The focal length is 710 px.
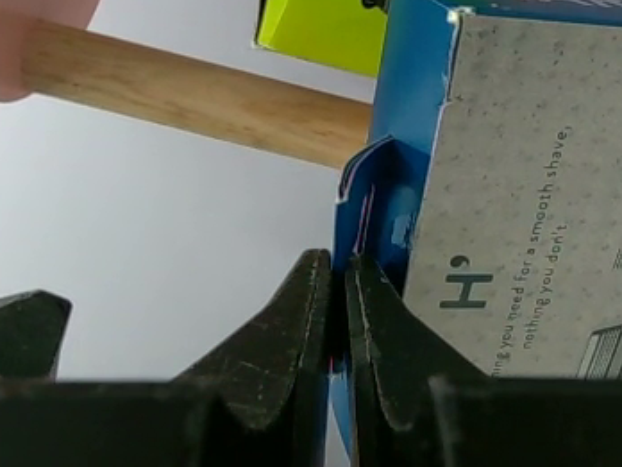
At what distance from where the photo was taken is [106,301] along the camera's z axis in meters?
0.62

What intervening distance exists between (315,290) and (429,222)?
0.03 metres

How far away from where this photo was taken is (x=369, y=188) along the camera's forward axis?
13.6 centimetres

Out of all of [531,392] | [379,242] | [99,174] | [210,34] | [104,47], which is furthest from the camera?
[99,174]

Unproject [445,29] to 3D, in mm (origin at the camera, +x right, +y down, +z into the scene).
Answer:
(23, -35, 116)

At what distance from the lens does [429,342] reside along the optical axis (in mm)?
94

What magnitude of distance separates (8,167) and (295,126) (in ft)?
1.22

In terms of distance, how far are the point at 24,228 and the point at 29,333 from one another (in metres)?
0.38

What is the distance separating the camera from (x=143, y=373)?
660 millimetres

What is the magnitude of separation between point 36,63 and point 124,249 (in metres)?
0.33

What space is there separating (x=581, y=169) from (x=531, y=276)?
2.5 cm

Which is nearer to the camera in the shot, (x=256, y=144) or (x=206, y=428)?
(x=206, y=428)

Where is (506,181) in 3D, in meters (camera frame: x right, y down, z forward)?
(0.037, -0.010, 0.130)

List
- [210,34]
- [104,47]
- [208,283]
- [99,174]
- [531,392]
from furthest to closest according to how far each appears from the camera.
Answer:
[208,283], [99,174], [210,34], [104,47], [531,392]

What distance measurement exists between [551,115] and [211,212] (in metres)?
0.46

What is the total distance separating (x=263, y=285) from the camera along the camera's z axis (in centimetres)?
59.9

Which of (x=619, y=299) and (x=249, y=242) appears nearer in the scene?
(x=619, y=299)

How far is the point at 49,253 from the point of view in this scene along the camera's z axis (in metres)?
0.60

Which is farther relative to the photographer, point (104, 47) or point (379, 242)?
point (104, 47)

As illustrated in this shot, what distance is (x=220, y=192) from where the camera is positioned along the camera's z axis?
1.831ft

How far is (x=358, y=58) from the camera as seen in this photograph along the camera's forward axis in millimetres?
180

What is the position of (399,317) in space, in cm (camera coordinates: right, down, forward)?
(1.3, 1.2, 10.4)

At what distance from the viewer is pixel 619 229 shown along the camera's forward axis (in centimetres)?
14.3
